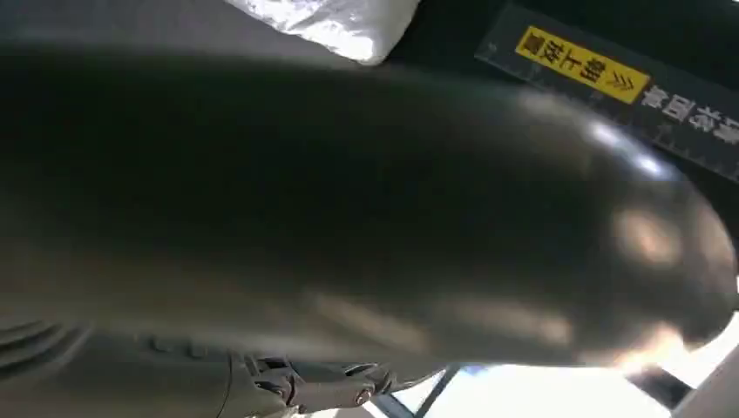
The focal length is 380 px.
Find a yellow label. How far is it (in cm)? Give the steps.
Pixel: (591, 69)
Edge pixels: (521, 38), (641, 90)
Apparent size = √((641 − 521)² + (90 − 38)²) = 131 px
True size ≈ 9.6 cm
Distance = focal length × true size ÷ apparent size = 380 × 9.6 ÷ 131 = 27.8 cm
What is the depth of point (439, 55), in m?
0.33
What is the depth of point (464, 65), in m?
0.32
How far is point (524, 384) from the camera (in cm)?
270.9
